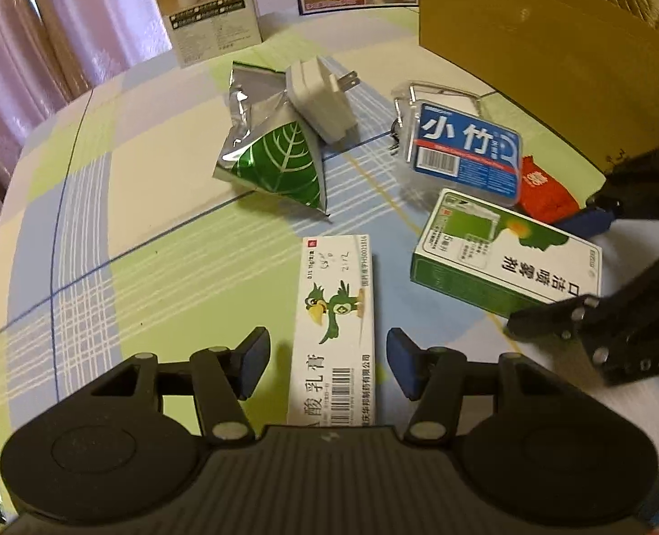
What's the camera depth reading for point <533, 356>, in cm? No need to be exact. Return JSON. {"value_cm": 16}
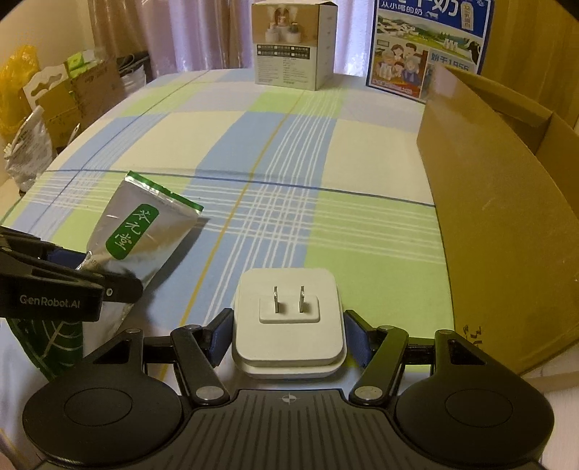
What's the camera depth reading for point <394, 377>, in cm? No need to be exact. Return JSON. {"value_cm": 6}
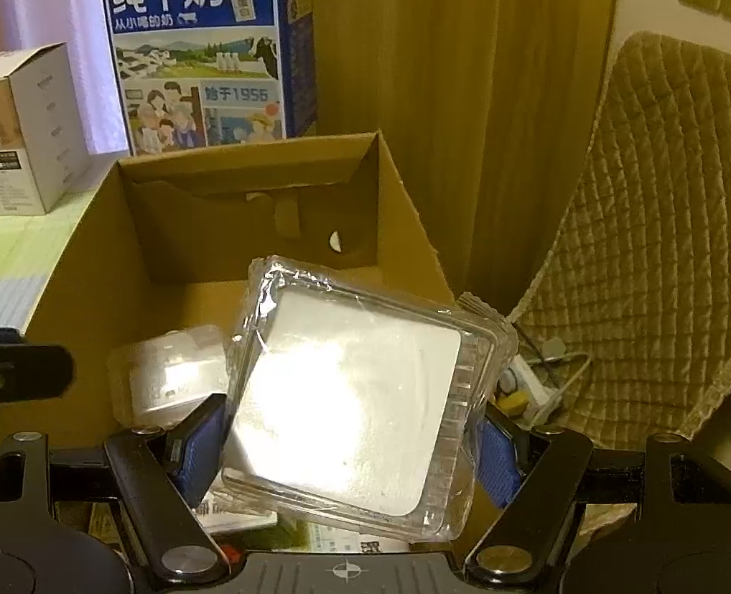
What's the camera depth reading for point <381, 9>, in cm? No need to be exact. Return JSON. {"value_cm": 63}
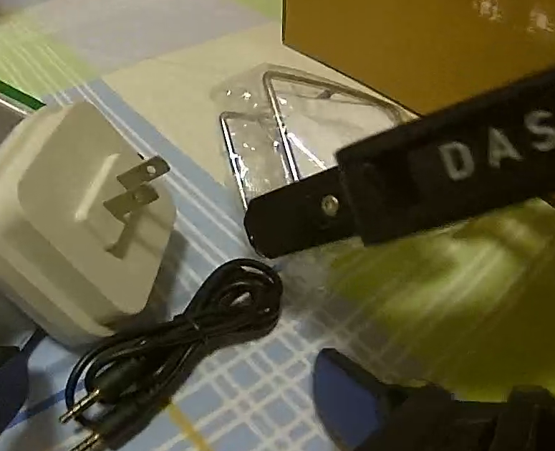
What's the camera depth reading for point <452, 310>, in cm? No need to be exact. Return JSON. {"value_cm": 19}
